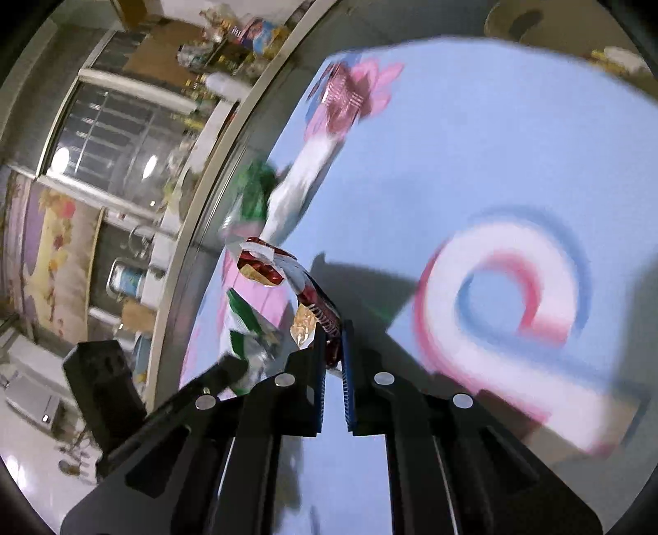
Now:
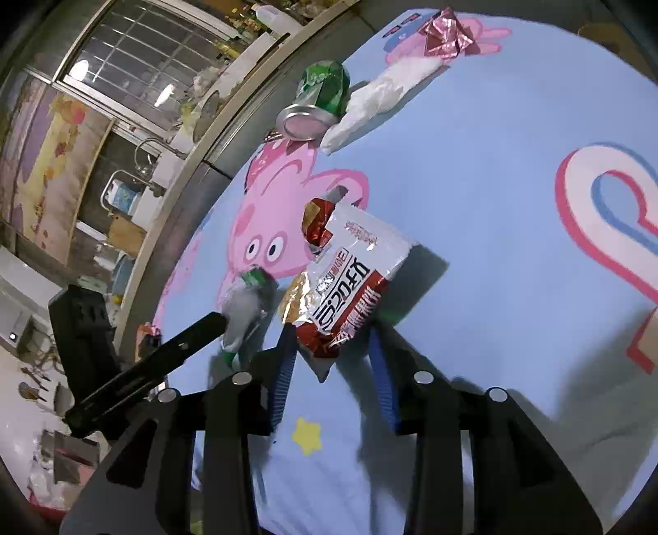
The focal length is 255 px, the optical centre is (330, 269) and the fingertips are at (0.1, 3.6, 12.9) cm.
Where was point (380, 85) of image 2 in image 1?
[286, 188]
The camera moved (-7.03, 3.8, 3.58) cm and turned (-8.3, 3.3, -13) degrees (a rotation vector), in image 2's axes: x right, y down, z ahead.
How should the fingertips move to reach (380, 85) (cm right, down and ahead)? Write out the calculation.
Match in image 1: (286, 188)
Lens distortion: too large to triangulate
Depth ≈ 16.0 cm
Right of the camera ≈ 3.9 cm
Down from the camera ≈ -14.6 cm
From the fingertips = (right, down, depth) − fingertips = (3.9, -14.6, 16.0) − (0.1, 3.6, 12.9) = (3.8, -18.2, 3.1) cm
Between the fingers? no
